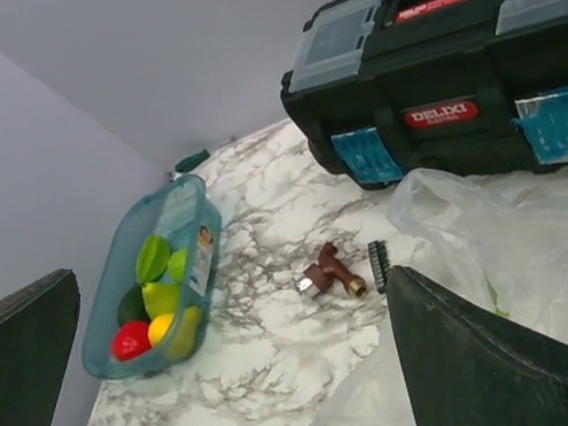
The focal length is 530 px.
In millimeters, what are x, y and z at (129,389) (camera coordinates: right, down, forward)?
(-265, 302, 884)

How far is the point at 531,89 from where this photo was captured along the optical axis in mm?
499

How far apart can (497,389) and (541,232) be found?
0.434 m

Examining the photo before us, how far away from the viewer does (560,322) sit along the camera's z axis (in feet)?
1.367

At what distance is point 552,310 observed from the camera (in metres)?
0.424

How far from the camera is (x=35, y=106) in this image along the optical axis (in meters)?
1.023

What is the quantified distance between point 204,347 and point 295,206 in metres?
0.267

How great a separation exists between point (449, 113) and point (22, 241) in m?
0.773

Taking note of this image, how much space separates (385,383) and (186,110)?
73.6cm

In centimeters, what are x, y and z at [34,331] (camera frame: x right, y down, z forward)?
(-5.7, 2.7, 11.7)

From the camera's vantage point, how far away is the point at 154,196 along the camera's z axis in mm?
1036

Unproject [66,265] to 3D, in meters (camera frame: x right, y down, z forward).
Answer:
(-0.423, 0.103, 0.998)

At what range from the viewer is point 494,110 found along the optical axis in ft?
1.702

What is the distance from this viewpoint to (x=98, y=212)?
1.082 m

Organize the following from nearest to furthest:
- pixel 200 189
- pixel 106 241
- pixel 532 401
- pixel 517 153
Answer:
pixel 532 401
pixel 517 153
pixel 200 189
pixel 106 241

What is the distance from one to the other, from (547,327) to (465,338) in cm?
37.0

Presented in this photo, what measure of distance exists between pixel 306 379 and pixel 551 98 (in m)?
0.422

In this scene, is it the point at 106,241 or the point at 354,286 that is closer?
the point at 354,286

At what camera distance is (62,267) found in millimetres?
990

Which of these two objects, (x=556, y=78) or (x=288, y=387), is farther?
(x=288, y=387)

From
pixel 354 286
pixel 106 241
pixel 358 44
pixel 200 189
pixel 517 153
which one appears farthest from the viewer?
pixel 106 241

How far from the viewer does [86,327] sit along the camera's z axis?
906mm
